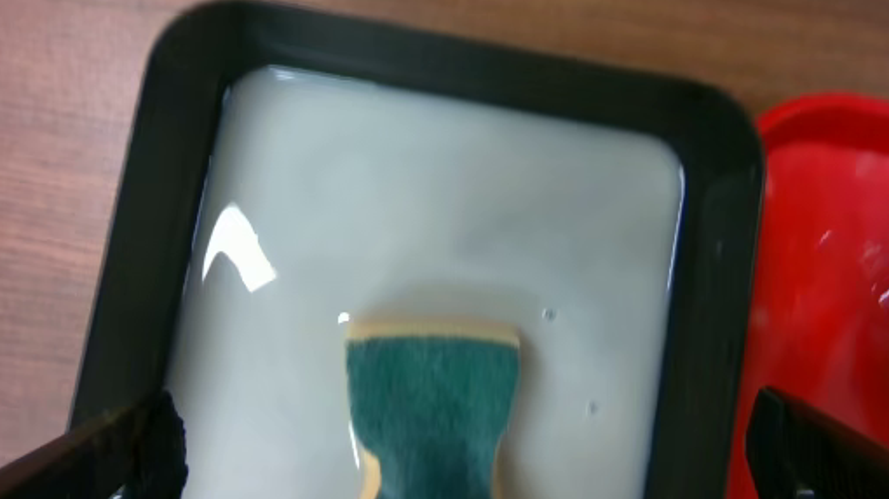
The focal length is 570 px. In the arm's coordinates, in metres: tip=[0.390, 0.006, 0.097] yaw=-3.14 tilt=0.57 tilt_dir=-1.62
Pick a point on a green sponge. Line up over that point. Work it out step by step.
Green sponge: at (433, 369)
Where the gripper would land: (453, 357)
Gap right in the picture ≈ -0.006 m
Gap up in the picture ≈ -0.004 m
Picture right, in the arm's axes = (cos(yaw), sin(yaw)) = (cos(-3.14), sin(-3.14)) = (-1.000, -0.002)
Picture up, in the arm's axes = (-sin(yaw), cos(yaw)) = (0.002, -1.000)
Move = gap right × picture right + gap up × picture up = -0.006 × (-1.000, -0.002) + (-0.004) × (0.002, -1.000) = (0.006, 0.004) m
New position = tip + move = (0.390, 0.006) + (0.006, 0.004) = (0.396, 0.010) m
Distance to move = √(0.006² + 0.004²) = 0.007 m
Lined up to begin with (within 0.02 m)? 0.007 < 0.02, so yes
